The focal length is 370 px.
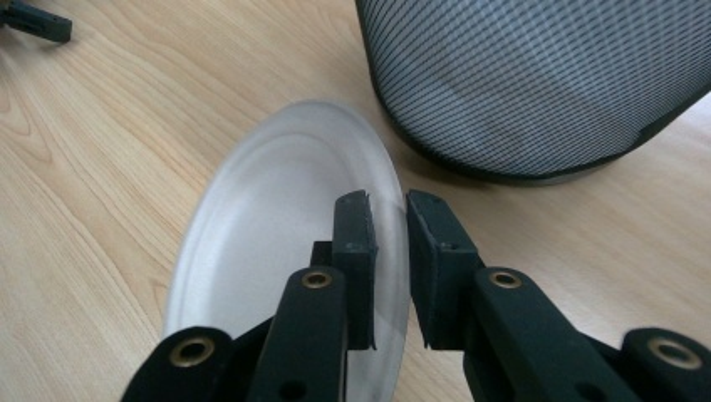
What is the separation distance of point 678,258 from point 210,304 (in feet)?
0.810

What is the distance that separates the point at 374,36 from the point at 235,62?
0.154 metres

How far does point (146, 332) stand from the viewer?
207mm

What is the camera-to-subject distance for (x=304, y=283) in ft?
0.232

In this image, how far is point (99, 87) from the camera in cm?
29.7

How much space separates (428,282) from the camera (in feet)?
0.262

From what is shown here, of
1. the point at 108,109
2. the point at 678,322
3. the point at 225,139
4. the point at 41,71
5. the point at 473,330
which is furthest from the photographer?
the point at 41,71

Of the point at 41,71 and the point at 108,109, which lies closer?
the point at 108,109

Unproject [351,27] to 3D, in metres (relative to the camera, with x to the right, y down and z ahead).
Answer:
(-0.003, -0.139, 0.292)

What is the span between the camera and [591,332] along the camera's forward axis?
0.597ft

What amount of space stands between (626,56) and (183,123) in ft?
0.868

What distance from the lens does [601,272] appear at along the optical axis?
0.193 m

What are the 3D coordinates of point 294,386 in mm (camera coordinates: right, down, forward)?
(-8, 25, 49)

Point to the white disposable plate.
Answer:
(277, 235)

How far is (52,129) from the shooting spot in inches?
11.16

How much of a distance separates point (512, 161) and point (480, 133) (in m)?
0.028

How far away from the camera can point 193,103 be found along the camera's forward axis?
0.277 meters

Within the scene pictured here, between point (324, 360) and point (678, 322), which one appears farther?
point (678, 322)
